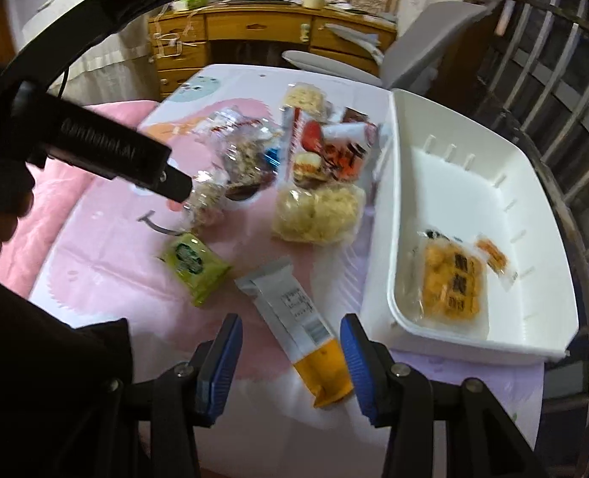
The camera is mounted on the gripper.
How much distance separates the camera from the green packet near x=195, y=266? ~8.6 inches.
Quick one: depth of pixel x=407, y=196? ~12.0 inches.
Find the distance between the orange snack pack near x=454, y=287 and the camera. ~7.7 inches.
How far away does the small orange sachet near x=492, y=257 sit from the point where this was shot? ~9.9 inches.
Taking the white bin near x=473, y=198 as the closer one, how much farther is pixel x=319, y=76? ~6.3 inches.
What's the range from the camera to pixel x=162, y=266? ~9.2 inches.
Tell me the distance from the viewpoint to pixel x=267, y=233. ~10.3 inches.
